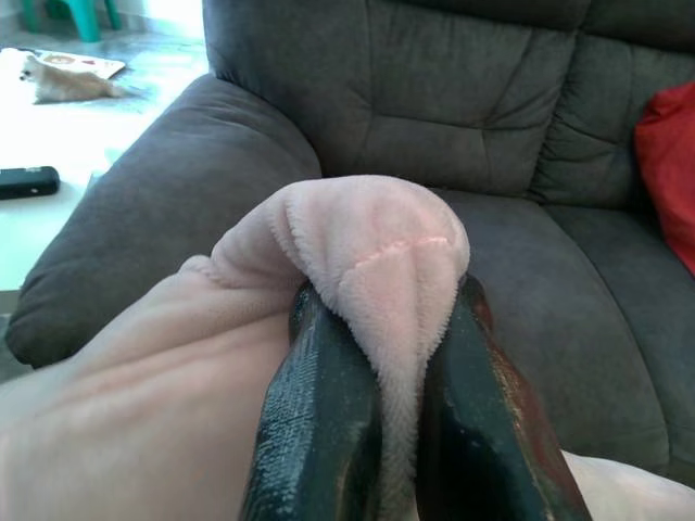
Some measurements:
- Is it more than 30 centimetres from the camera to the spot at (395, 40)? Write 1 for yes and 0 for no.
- 1
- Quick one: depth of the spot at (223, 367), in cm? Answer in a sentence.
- The spot at (223, 367) lies at roughly 11.0 centimetres from the camera.
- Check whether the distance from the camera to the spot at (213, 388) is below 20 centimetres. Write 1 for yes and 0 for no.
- 1
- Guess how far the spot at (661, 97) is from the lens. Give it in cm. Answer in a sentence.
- The distance from the camera to the spot at (661, 97) is 86.6 centimetres.
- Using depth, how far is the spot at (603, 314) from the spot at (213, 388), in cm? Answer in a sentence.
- The distance from the spot at (603, 314) to the spot at (213, 388) is 69.0 centimetres.
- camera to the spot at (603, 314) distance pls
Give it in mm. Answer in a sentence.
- The spot at (603, 314) sits 660 millimetres from the camera.
